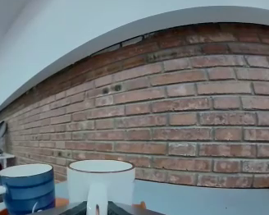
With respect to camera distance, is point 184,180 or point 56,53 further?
point 56,53

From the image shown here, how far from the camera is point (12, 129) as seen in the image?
1.041 m

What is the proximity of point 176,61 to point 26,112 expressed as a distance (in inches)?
50.35

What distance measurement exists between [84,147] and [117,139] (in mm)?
218

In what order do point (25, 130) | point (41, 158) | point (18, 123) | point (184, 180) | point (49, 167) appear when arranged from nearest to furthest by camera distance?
point (49, 167)
point (184, 180)
point (41, 158)
point (25, 130)
point (18, 123)

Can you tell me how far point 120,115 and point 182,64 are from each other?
0.348m

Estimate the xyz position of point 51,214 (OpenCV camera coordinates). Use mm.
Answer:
(-52, 70, 49)

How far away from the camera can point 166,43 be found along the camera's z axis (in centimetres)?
59.2

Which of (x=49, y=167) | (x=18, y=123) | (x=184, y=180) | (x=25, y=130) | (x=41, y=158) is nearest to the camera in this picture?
(x=49, y=167)

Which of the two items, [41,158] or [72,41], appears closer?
[72,41]

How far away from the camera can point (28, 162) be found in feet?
2.658

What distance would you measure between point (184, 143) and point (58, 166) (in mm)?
776

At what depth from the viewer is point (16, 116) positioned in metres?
1.020

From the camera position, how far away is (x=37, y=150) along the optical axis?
0.775 metres

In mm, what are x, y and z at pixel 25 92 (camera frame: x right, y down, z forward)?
(-1071, -228, 983)

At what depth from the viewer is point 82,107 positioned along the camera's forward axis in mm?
680

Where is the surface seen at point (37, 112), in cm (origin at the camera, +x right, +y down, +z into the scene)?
(-79.1, 0.2, 84.5)

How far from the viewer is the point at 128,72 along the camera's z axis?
0.624m

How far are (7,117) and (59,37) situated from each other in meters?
1.415

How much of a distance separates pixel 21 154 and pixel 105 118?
1.112 metres

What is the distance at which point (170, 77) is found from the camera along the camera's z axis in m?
0.555

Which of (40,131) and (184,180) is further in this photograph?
(40,131)

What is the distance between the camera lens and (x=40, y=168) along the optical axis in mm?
126
